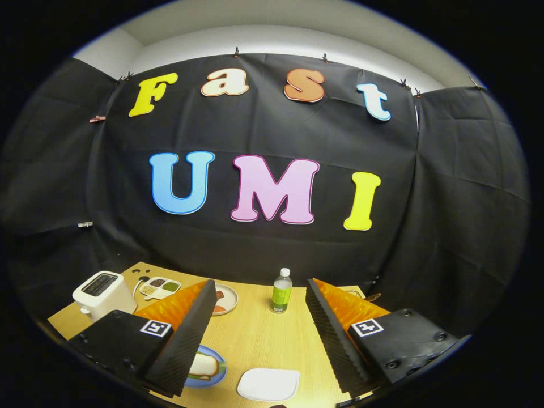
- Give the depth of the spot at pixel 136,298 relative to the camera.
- 48.2 cm
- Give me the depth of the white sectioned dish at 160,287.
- 59.5 cm
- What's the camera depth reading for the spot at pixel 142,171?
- 75.5 cm
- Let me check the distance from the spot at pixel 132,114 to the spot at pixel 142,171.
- 44.3 cm
